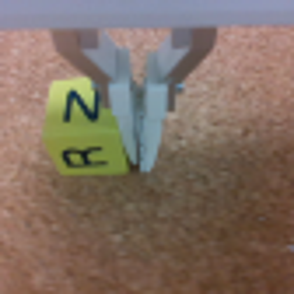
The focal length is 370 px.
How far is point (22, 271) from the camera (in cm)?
16.0
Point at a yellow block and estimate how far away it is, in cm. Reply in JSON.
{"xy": [82, 138], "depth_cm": 15.4}
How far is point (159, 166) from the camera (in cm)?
18.5
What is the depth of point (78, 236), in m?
0.167
